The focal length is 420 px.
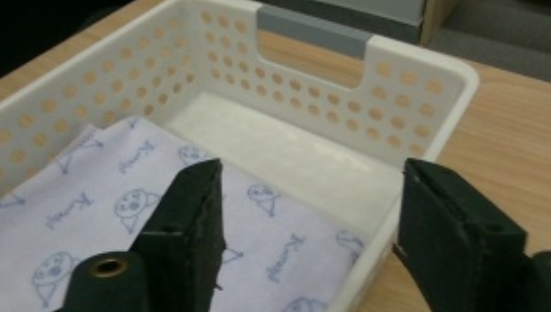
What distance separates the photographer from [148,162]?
0.26 metres

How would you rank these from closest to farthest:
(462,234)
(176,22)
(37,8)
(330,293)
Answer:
(462,234)
(330,293)
(176,22)
(37,8)

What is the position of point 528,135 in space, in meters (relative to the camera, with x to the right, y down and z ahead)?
(0.176, -0.014, 0.291)

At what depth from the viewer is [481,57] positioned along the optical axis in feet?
4.25

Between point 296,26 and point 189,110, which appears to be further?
point 189,110

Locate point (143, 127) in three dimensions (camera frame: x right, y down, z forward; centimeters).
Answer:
(-8.6, -1.8, 27.7)

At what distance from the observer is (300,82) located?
28.3cm

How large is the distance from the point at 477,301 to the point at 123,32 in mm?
259

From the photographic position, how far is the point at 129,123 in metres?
0.28

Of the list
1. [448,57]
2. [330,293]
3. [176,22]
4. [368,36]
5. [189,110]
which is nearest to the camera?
[330,293]

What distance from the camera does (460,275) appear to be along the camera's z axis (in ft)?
0.24

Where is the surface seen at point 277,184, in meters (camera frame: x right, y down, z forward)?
(0.001, 0.018, 0.276)

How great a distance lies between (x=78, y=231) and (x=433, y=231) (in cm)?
20.1

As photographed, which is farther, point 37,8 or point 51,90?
point 37,8

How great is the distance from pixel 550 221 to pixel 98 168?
267mm

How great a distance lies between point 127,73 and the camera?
28.2 centimetres

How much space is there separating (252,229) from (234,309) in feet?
0.14

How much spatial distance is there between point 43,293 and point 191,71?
0.19 meters

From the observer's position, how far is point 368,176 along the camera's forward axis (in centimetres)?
27.4

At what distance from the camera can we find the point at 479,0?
1.53m

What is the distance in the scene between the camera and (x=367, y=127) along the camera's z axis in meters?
0.27
